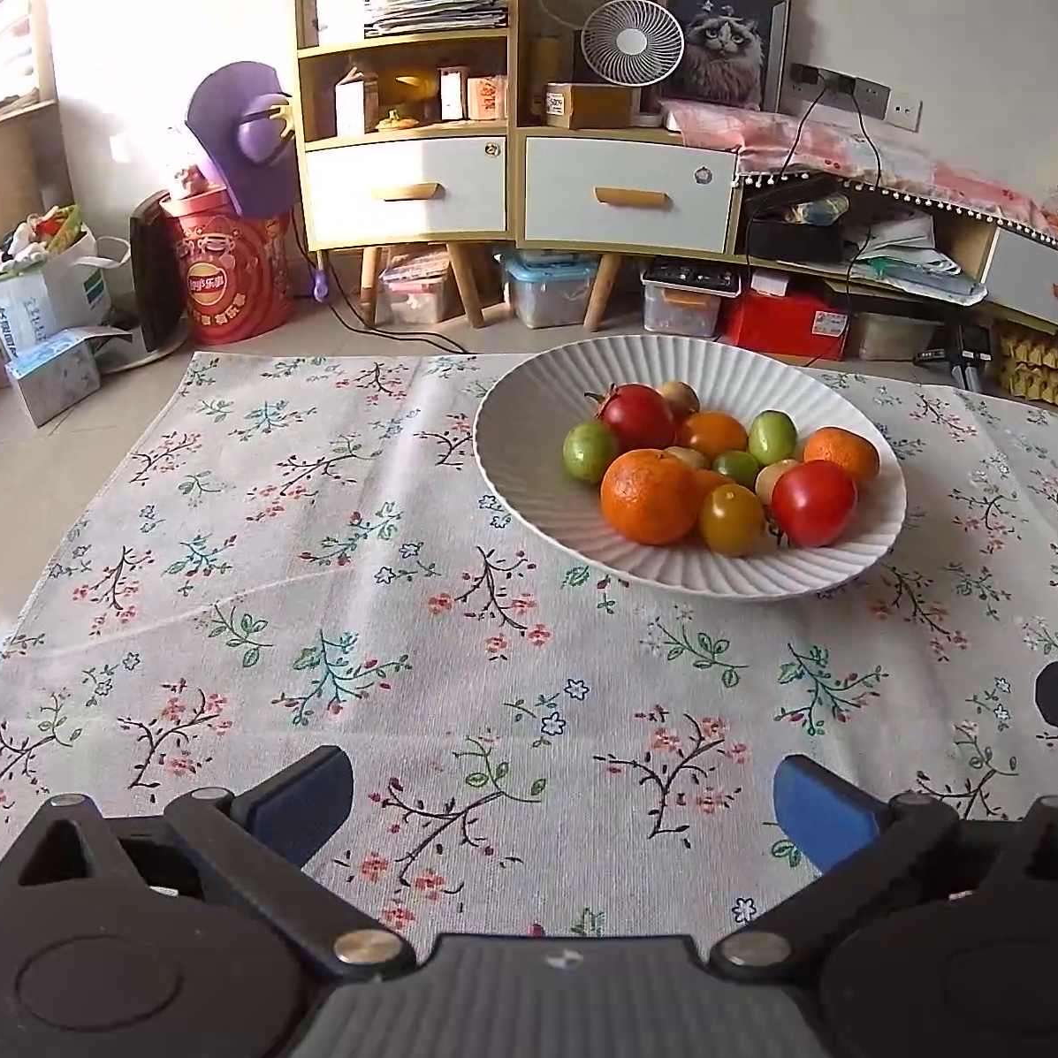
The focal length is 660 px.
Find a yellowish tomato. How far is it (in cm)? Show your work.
Location: (731, 521)
Edges: (724, 555), (742, 485)
Size in pixels = √((742 - 724)² + (555 - 485)²) = 72 px
Actual size ≈ 3.0 cm
Depth = focal length · actual size / size in pixels = 660 · 3.0 / 72 = 27.5 cm
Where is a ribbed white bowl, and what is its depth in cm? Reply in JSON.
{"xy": [583, 539], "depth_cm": 25.9}
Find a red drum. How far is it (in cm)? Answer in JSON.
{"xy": [236, 274], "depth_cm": 107.3}
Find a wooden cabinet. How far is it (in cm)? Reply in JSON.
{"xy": [406, 190], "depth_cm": 94.5}
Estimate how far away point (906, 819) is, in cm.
8.5
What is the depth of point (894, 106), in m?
0.962
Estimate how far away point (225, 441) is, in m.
0.361
